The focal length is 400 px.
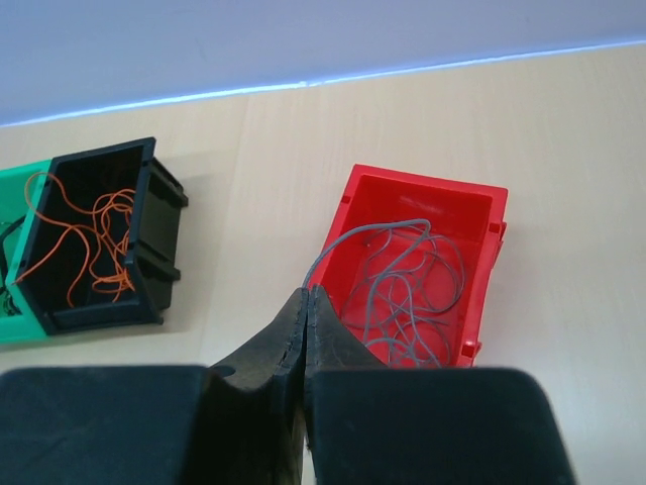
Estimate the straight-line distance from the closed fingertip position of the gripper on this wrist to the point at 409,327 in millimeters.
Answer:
205

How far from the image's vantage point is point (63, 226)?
15.77 inches

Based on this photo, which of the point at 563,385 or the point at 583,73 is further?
the point at 583,73

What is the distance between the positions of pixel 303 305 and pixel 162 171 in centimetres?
33.1

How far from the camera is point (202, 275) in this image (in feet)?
1.326

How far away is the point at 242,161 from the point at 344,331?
39.1 centimetres

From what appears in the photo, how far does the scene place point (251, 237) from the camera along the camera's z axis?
410 mm

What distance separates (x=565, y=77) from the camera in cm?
40.9

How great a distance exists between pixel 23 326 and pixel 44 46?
335mm

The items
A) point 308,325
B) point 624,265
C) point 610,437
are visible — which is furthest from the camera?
point 624,265

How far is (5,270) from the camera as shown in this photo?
0.430 meters

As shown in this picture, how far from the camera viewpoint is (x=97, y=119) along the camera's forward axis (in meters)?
0.552

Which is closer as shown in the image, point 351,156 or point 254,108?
point 351,156

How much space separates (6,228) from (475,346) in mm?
527

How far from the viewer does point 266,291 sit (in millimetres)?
380

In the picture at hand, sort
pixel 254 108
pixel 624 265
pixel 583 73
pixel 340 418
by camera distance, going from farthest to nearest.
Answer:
pixel 254 108
pixel 583 73
pixel 624 265
pixel 340 418

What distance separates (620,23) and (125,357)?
23.40 inches

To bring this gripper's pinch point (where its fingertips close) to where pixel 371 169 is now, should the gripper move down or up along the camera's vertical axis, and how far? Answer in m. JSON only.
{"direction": "up", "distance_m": 0.080}

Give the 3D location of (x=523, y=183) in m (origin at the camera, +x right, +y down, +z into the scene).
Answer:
(0.185, -0.058, 0.369)

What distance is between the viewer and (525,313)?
320mm

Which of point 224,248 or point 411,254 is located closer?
point 411,254

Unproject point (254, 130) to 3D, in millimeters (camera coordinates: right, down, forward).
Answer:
(-83, -136, 474)

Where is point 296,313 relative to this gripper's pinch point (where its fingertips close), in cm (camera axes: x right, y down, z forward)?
(-0.3, 0.0, -3.6)

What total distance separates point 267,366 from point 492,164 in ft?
1.205

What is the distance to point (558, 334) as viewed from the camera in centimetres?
30.8

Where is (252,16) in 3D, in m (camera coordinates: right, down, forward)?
(-0.077, -0.244, 0.422)

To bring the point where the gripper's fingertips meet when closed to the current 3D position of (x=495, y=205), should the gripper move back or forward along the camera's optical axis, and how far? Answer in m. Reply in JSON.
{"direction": "forward", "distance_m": 0.132}
